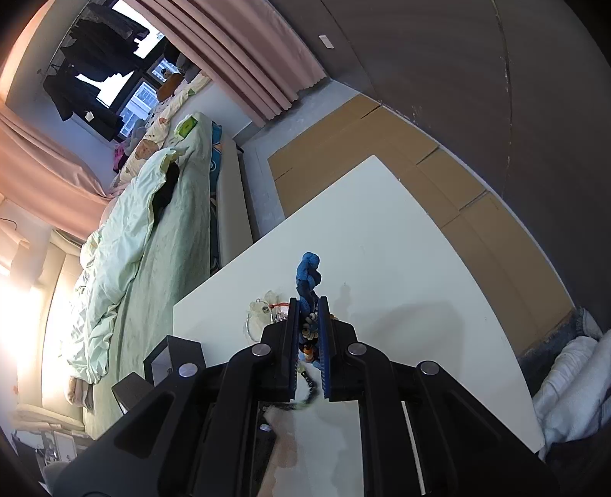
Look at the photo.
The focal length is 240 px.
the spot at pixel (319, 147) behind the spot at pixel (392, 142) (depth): 9.9 in
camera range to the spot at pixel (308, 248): 11.1 in
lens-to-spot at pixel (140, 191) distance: 27.9 in
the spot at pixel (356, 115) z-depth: 41.8 in
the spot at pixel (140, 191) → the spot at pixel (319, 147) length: 33.6 in
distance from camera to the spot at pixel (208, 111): 54.2 in
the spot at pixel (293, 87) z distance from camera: 52.8 in
